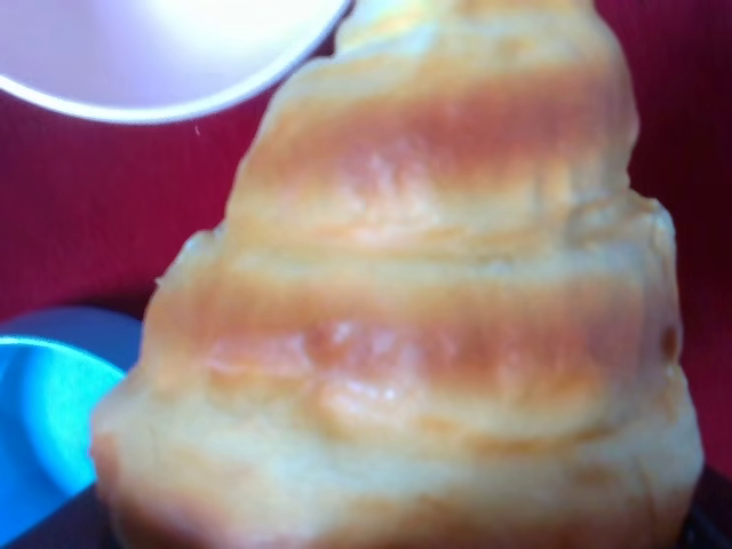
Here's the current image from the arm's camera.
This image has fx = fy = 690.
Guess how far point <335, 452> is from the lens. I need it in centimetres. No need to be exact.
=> 7cm
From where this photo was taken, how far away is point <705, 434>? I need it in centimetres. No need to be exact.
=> 29cm
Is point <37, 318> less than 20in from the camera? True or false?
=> true
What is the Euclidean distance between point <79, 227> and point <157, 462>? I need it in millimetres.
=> 217mm
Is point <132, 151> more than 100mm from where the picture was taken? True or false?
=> true
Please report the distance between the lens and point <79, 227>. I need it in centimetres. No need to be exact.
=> 27cm
